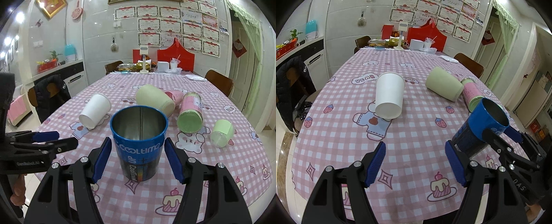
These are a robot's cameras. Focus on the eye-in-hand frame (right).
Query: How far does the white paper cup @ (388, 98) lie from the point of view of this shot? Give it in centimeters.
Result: Approximately 18.7 cm.
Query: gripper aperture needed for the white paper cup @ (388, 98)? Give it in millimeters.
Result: Approximately 57 mm.
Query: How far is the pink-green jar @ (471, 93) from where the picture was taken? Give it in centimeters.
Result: Approximately 28.9 cm.
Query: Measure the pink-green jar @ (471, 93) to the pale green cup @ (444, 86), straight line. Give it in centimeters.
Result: Approximately 9.3 cm.
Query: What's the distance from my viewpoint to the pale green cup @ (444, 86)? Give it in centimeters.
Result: Approximately 28.3 cm.
